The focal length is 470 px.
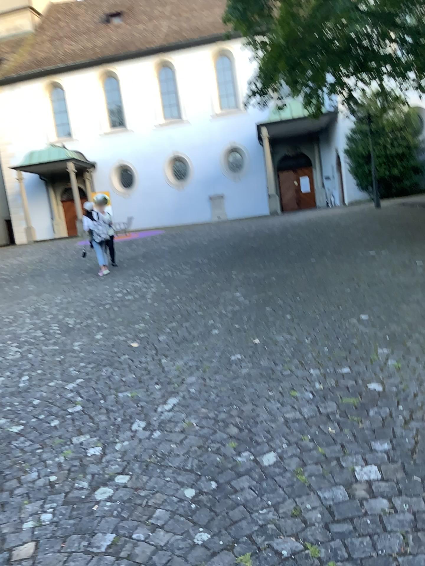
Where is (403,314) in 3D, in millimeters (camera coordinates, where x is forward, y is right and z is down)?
(4102, 1664, 324)

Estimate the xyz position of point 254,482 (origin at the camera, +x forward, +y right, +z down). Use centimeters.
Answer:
(216, 20, 94)

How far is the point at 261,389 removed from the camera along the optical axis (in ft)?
10.2

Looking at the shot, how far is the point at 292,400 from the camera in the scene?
2871mm

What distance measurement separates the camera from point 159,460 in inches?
97.4

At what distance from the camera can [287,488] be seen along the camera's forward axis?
2.07 m

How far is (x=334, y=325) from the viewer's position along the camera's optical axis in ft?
13.5

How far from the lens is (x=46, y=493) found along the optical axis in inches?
92.4

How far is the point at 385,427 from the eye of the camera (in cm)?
241

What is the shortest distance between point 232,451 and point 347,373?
1051 millimetres

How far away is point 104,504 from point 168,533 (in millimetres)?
410

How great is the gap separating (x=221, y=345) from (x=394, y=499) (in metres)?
2.33

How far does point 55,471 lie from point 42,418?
0.77m

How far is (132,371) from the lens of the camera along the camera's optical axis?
3.82m

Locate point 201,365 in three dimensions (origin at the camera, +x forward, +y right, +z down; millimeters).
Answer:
(3725, -80, 696)

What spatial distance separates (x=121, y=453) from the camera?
8.53ft

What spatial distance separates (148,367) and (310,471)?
1.97 meters
